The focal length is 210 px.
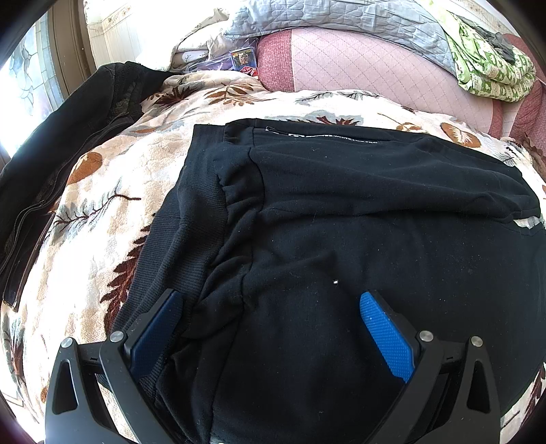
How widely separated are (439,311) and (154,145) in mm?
307

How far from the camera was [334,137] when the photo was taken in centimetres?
21.3

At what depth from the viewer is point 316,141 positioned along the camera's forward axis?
0.196 meters

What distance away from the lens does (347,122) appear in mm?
258

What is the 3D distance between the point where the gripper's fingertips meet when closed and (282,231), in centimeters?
3.4

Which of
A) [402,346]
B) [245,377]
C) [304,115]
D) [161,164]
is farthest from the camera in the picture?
[304,115]

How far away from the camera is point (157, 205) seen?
165 millimetres

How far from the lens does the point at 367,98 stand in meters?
0.338

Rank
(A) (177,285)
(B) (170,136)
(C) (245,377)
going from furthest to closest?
1. (B) (170,136)
2. (A) (177,285)
3. (C) (245,377)

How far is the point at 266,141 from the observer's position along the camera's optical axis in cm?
19.5

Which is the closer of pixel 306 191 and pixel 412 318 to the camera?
pixel 412 318

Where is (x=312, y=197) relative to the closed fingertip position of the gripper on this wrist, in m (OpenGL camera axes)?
(0.029, 0.057, -0.016)

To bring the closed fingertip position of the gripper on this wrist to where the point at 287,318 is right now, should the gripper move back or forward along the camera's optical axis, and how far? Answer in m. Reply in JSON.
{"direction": "back", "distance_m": 0.030}

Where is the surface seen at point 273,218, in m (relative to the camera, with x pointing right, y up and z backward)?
(0.001, 0.007, -0.141)

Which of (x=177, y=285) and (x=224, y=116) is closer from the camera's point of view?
(x=177, y=285)

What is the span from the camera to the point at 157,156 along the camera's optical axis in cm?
20.0

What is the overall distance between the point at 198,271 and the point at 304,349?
7.3cm

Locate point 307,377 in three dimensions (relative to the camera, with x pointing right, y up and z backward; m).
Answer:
(0.017, -0.071, -0.081)

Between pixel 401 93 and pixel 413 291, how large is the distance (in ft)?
1.658

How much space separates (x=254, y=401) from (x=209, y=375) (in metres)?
0.026

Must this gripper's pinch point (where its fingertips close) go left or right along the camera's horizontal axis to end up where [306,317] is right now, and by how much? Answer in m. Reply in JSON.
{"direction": "right", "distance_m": 0.018}

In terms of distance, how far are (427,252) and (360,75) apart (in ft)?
1.515

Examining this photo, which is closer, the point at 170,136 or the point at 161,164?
the point at 161,164

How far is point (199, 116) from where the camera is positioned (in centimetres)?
28.3

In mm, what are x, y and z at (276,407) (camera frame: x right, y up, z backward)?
(2, -85, -72)

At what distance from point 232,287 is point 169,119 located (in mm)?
349

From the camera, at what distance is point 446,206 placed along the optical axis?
0.125m
